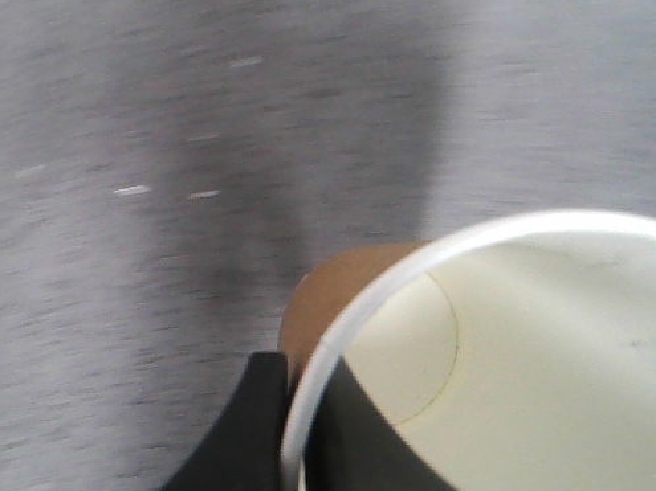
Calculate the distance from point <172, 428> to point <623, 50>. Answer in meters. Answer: The distance is about 0.247 meters.
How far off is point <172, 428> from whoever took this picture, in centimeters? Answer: The camera is 25.6 centimeters from point <172, 428>.
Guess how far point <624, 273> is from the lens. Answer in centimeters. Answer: Point <624, 273> sits about 12.3 centimeters away.
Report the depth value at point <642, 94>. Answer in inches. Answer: About 11.5 inches.
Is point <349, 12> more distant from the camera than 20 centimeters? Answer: Yes
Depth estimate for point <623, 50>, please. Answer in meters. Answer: The camera is 0.293 meters from point <623, 50>.
